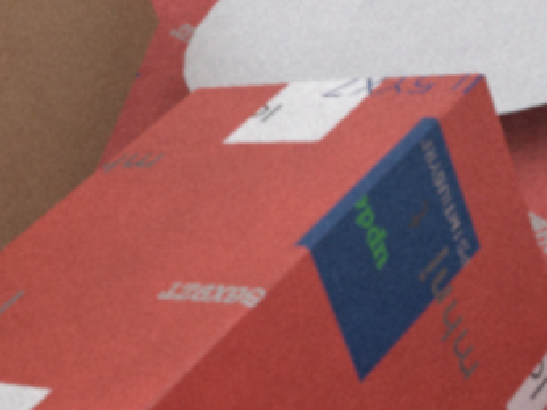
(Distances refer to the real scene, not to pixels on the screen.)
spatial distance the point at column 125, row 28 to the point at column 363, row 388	0.329 m
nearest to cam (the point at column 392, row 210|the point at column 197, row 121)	The point at column 392, row 210
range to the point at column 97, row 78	0.539 m
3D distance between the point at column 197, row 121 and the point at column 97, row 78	0.216 m
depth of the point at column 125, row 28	0.583 m
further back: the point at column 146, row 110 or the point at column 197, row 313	The point at column 146, row 110
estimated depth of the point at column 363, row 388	0.275 m
